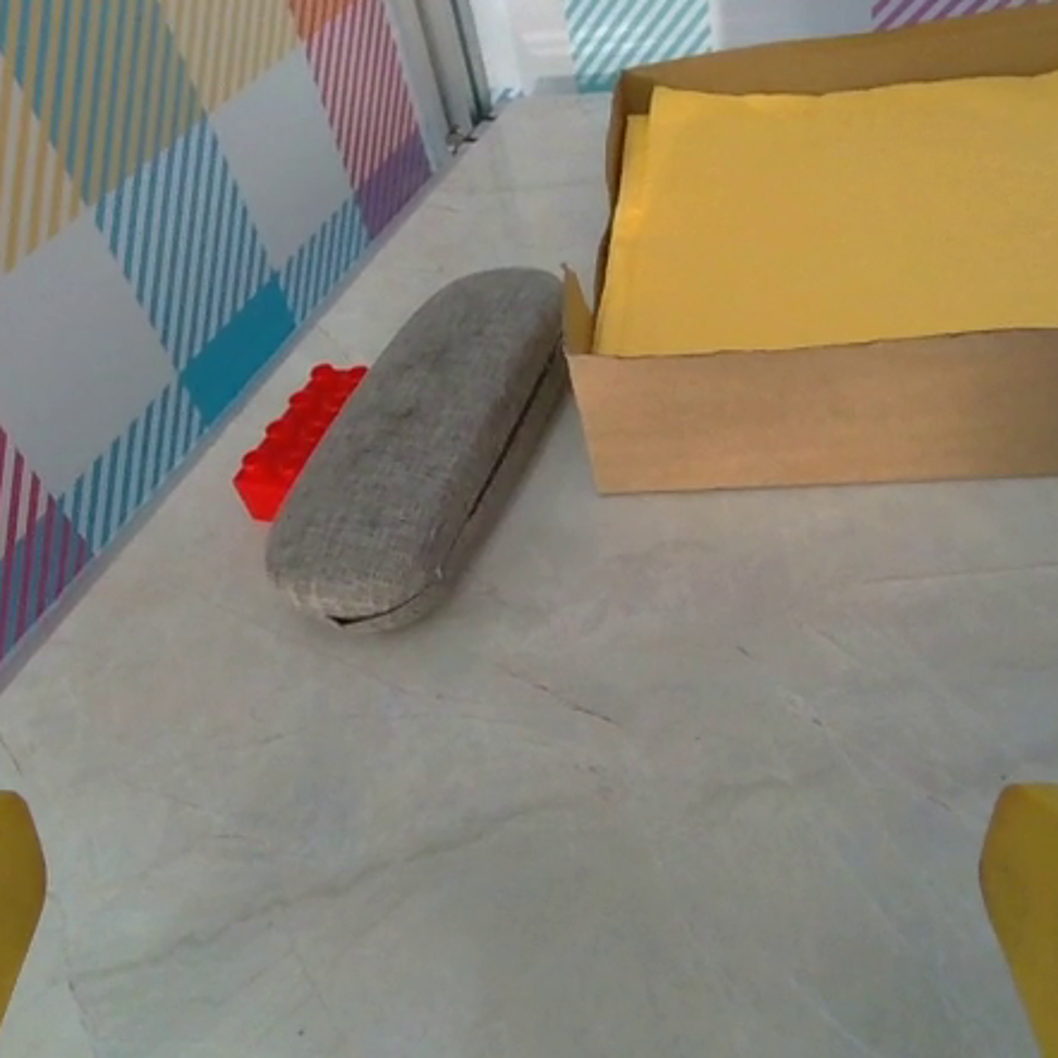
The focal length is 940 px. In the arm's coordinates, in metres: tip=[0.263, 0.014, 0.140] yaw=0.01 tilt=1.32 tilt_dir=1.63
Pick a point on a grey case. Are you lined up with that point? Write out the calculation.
Grey case: pixel (388, 508)
Where the gripper would land if it went straight down: below the image
Offset right in the image ≈ -0.051 m
Offset up in the image ≈ 0.158 m
Image right, in the arm's axes = (cos(yaw), sin(yaw)) = (cos(0.01), sin(0.01)) = (1.000, 0.010)
Image up, in the arm's axes = (-sin(yaw), cos(yaw)) = (-0.010, 1.000)
Move = offset right × image right + offset up × image up = -0.051 × (1.000, 0.010) + 0.158 × (-0.010, 1.000) = (-0.053, 0.157) m
Goal = tip + move = (0.263, 0.014) + (-0.053, 0.157) = (0.210, 0.171) m
Distance to move = √((-0.053)² + 0.157²) = 0.166 m
Lined up (within 0.02 m)? 0.166 ≥ 0.02, so no
